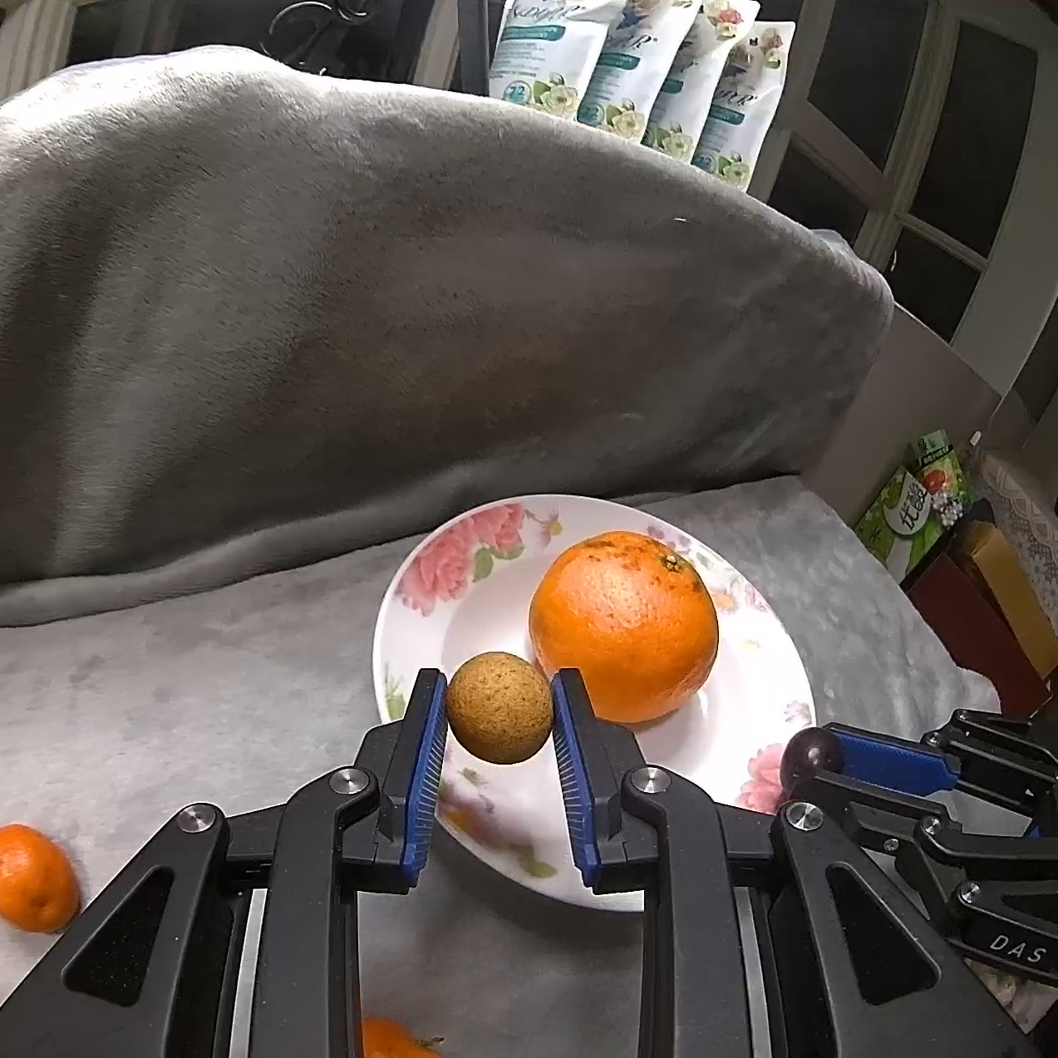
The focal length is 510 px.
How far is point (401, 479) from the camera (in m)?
0.228
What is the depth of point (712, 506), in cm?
31.5
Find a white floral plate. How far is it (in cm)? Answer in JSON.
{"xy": [760, 713], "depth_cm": 18.7}
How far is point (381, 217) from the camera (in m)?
0.130
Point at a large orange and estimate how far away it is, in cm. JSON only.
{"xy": [623, 624], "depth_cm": 15.9}
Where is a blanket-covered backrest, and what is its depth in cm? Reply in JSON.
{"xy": [262, 316], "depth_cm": 13.4}
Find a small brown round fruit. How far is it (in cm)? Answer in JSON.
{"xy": [499, 706], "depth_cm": 10.6}
